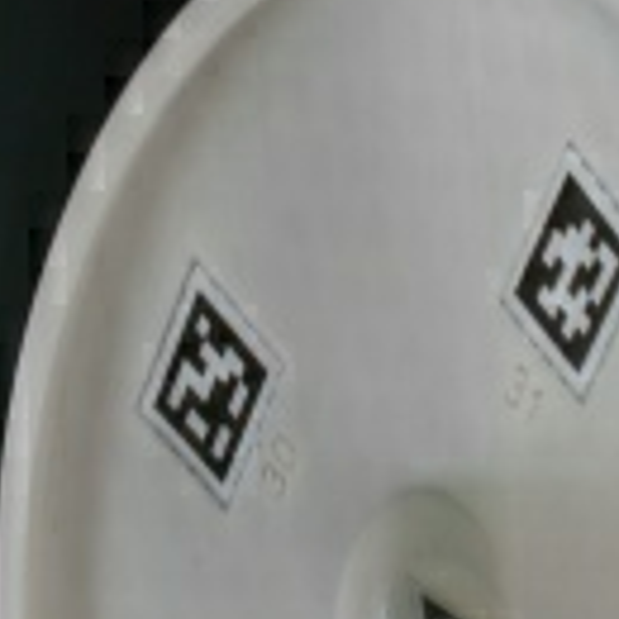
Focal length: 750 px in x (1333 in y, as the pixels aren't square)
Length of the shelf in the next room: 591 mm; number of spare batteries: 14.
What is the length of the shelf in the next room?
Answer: 591 mm
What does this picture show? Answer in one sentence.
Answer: It shows a blurry close-up of a pale, round-edged object with black-and-white patterned markers stuck on it.
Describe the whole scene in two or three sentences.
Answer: A pale, off-white surface with a curved raised rim fills most of the view, with a dark background at the upper left. Two black-and-white square markers are stuck on it, each with a faint number written nearby. A rounded, pale raised shape sits near the bottom, with a small dark patch at the edge of the picture.
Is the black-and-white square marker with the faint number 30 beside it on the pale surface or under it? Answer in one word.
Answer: On
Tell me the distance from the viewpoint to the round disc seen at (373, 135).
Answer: Around 18.0 centimeters
